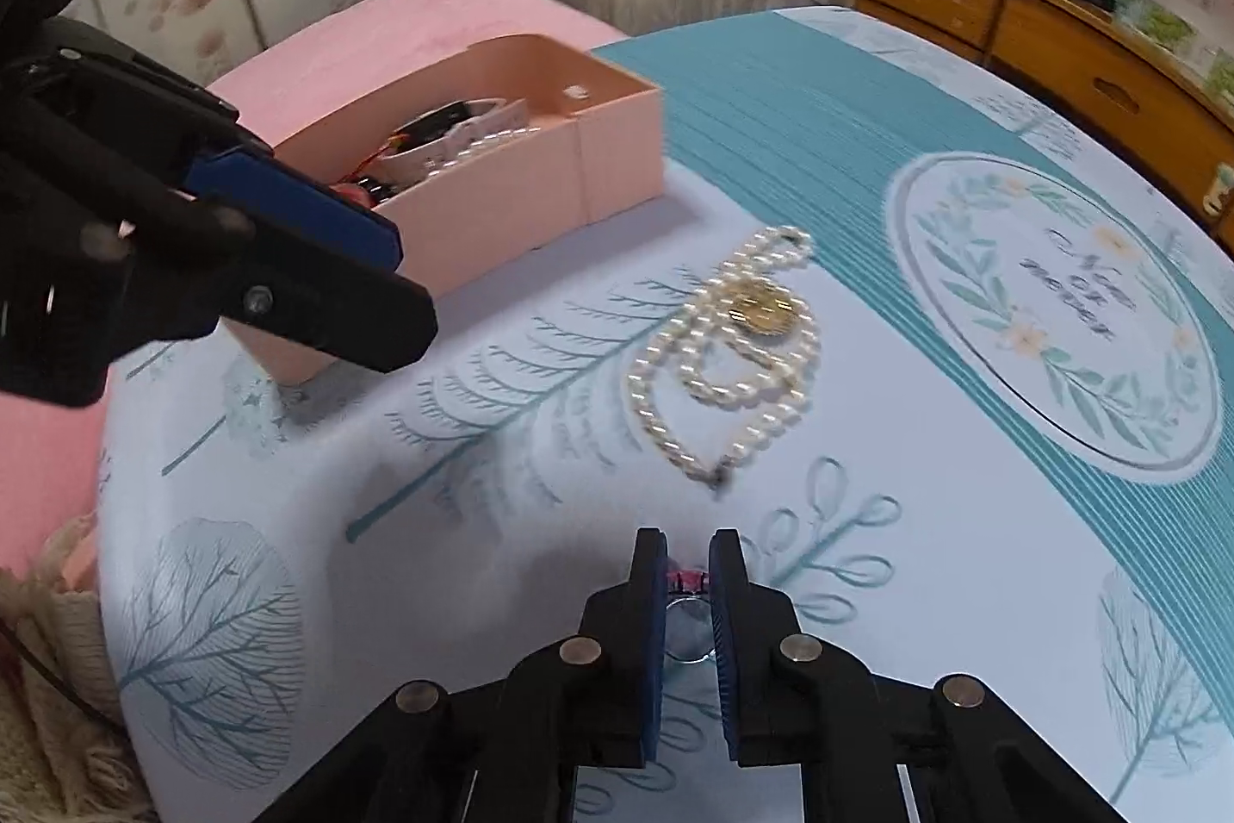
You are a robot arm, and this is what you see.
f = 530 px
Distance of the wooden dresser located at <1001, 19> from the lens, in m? 0.606 metres.
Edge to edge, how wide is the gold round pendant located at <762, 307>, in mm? 23 millimetres.
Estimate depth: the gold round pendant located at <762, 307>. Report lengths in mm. 176 millimetres.
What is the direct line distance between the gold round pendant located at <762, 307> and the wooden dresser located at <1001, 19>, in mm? 958 millimetres.
